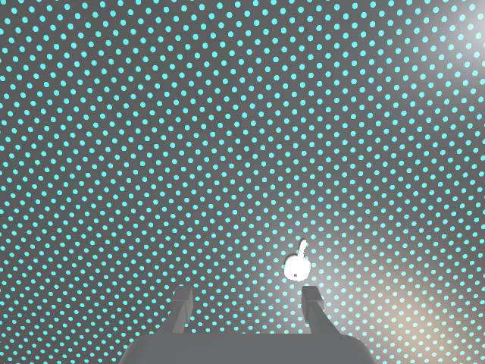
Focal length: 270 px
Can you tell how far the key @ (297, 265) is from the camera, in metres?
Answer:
0.296 m
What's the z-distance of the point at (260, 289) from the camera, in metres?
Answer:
0.305 m
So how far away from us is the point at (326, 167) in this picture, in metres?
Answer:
0.278 m
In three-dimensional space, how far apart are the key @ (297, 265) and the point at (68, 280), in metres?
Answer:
0.256 m
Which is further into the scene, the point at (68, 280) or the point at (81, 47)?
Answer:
The point at (68, 280)
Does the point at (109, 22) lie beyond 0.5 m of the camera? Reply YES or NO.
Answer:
NO
